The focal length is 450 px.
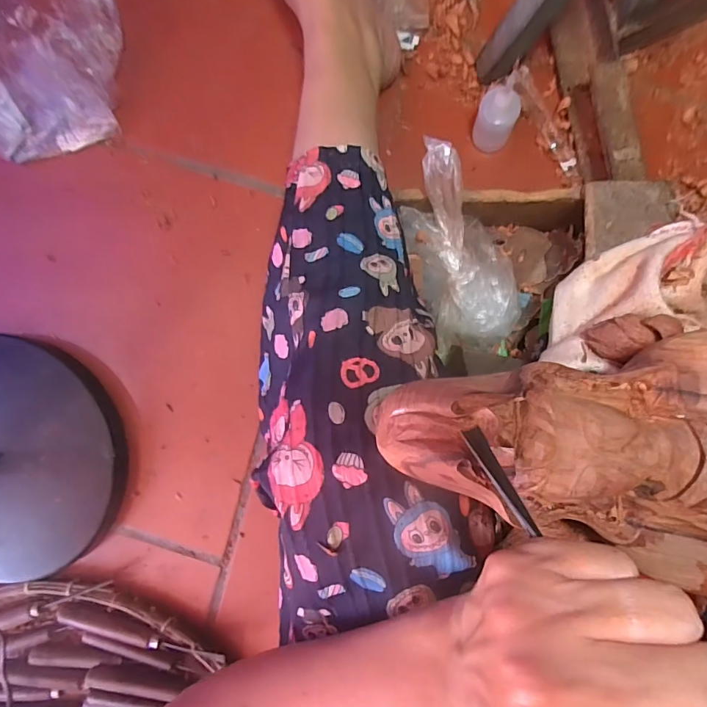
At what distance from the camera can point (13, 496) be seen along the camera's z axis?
46.8 centimetres

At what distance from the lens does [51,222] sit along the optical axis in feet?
1.708

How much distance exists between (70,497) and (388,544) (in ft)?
1.362

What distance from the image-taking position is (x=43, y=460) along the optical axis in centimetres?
46.7

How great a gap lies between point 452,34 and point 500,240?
22.1cm

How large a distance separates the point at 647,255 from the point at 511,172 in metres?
0.211

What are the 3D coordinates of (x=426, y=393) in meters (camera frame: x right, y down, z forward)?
(0.030, 0.018, 0.187)

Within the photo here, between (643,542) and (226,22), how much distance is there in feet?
1.902

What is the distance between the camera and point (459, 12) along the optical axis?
48.0cm

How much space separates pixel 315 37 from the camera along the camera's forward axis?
16.02 inches

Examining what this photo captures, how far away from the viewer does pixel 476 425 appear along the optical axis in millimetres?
181

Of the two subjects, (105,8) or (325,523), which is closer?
(325,523)

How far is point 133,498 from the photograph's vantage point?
494 mm

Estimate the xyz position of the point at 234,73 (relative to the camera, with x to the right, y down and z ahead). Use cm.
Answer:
(-11.9, -27.5, 50.7)

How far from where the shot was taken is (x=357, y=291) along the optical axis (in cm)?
27.6

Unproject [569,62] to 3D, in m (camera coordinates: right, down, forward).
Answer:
(0.205, -0.267, 0.465)

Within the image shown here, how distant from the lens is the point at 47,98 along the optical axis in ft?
1.643

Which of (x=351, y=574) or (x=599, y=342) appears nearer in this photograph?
(x=351, y=574)

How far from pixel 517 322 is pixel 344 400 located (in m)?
0.237

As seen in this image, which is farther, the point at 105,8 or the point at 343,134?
the point at 105,8

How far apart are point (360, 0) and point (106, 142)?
28.9 centimetres

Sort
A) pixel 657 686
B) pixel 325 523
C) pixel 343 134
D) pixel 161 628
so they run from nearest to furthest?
pixel 657 686 < pixel 325 523 < pixel 343 134 < pixel 161 628

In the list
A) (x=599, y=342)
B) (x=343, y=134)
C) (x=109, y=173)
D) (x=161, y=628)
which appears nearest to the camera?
(x=599, y=342)
